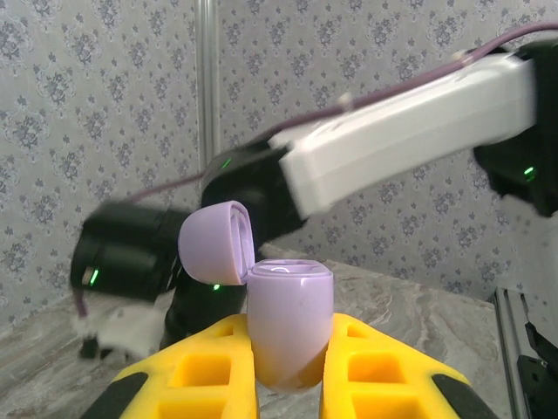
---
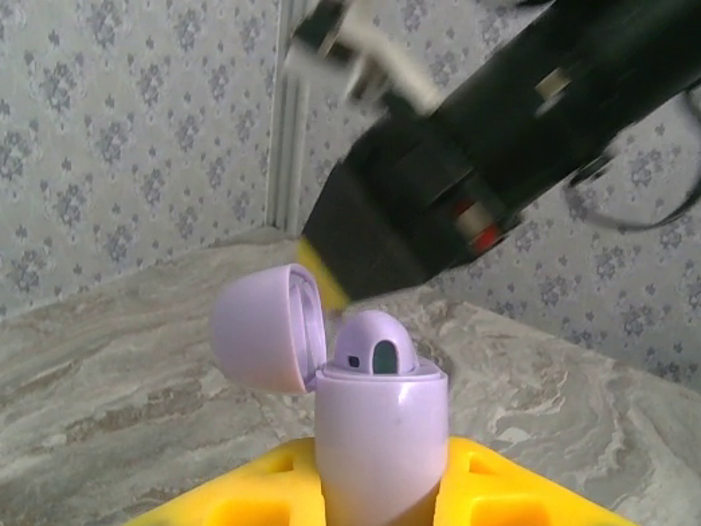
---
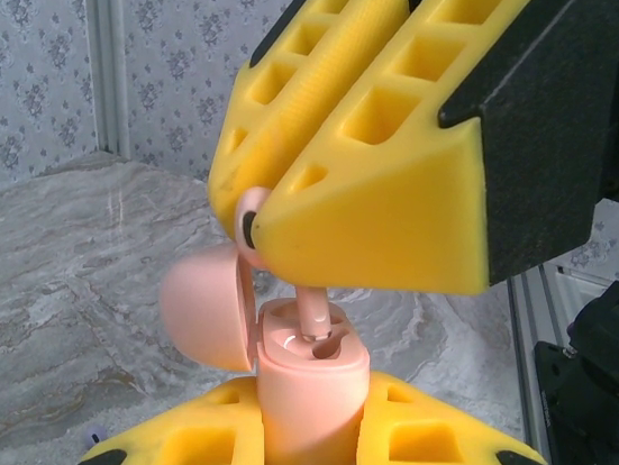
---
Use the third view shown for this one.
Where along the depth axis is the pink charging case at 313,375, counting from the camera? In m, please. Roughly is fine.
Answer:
0.07
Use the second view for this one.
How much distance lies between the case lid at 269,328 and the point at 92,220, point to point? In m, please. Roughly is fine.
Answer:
0.64
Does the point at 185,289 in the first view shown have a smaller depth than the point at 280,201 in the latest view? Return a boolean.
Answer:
False
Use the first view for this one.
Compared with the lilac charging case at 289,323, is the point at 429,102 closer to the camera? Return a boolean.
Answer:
False
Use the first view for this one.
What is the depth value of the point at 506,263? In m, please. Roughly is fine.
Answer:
0.69
